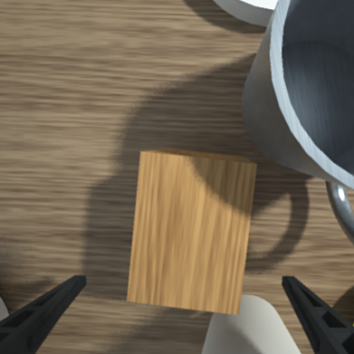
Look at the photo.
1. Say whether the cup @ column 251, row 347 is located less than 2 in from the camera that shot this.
nope
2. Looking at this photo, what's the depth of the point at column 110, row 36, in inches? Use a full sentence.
The estimated depth of the point at column 110, row 36 from the camera is 7.5 in.
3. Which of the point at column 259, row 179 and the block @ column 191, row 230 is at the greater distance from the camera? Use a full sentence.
Of the point at column 259, row 179 and the block @ column 191, row 230, the more remote from the camera is the point at column 259, row 179.
